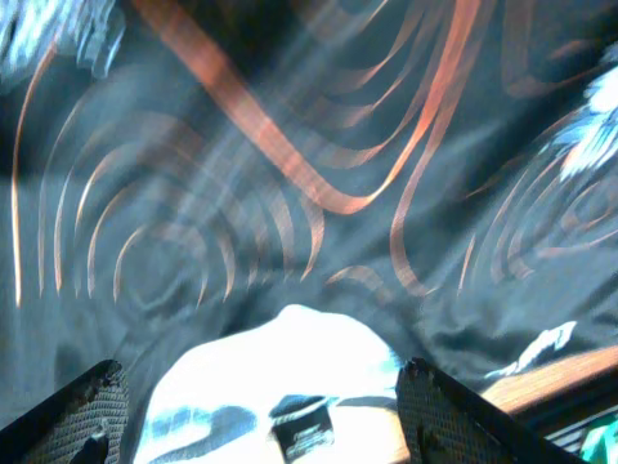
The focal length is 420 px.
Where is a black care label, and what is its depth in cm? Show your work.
Pixel: (304, 432)
Opposite edges: (275, 433), (330, 420)
Size in pixels = √((330 - 275)² + (433 - 420)²) = 57 px
Real size ≈ 3.1 cm
Depth = focal length × real size / size in pixels = 420 × 3.1 / 57 = 22.8 cm
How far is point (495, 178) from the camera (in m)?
0.164
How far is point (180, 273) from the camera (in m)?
0.150
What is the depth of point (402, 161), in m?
0.148
